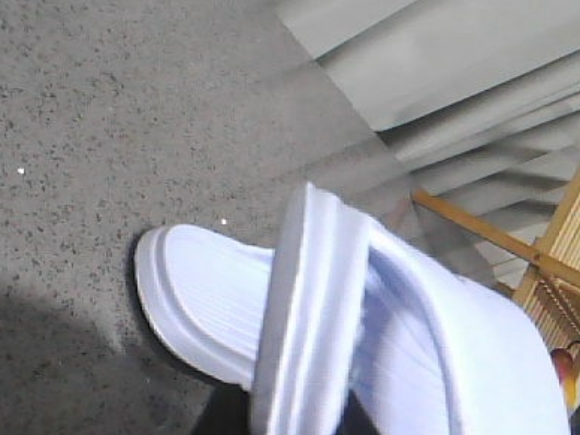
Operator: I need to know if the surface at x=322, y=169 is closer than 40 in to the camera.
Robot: Yes
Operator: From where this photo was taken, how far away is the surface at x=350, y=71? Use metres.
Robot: 0.844 m or so.
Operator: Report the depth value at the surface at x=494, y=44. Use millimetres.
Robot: 820 mm or so.
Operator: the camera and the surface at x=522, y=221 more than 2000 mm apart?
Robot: No
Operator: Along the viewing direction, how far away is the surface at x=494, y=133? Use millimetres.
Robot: It's about 1029 mm away.
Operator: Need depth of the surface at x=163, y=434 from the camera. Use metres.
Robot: Somewhere near 0.354 m.
